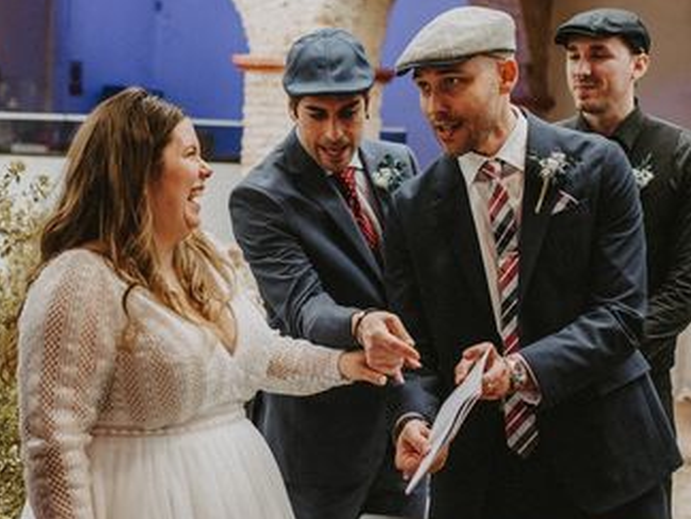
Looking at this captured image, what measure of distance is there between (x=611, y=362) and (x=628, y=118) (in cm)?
139

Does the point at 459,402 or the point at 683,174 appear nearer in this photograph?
the point at 459,402

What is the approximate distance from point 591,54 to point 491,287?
1.32m

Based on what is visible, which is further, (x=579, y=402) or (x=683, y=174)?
(x=683, y=174)

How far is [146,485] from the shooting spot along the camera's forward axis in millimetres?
2708

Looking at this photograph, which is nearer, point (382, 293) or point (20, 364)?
point (20, 364)

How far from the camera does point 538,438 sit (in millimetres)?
3022

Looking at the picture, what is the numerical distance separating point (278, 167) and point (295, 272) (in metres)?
0.30

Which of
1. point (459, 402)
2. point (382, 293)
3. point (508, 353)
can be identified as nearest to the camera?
point (459, 402)

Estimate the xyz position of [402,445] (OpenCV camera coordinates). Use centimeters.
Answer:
(11, 36, 272)

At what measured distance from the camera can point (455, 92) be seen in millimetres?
2980

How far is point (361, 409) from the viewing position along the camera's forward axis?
359 cm

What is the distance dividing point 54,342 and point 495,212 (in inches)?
38.9

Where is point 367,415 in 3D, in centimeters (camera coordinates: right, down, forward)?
(6, 40, 360)

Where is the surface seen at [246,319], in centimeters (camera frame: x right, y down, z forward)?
(-21, 13, 299)

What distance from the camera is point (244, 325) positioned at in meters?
2.96

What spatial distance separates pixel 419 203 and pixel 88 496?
38.4 inches

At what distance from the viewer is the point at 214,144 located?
12.5 meters

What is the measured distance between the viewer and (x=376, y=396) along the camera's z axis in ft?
11.8

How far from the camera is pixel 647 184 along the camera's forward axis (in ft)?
13.3

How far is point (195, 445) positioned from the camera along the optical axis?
2803 millimetres

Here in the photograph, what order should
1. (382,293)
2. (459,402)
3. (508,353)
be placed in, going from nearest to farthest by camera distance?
(459,402) < (508,353) < (382,293)

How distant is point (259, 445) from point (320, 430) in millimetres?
619
